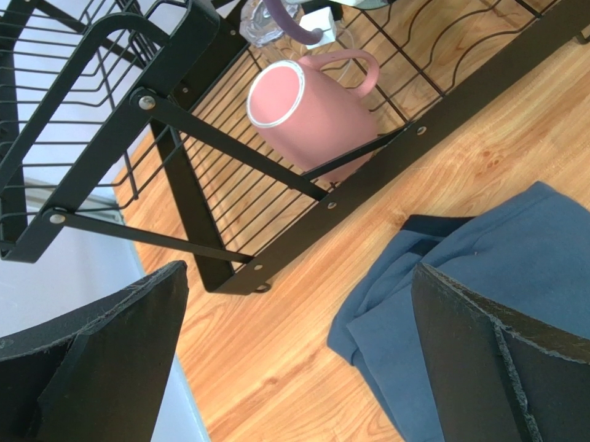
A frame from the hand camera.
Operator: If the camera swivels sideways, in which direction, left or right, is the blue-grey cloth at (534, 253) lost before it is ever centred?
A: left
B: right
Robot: A
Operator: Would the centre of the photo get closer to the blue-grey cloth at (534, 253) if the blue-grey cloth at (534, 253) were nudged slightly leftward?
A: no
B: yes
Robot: B
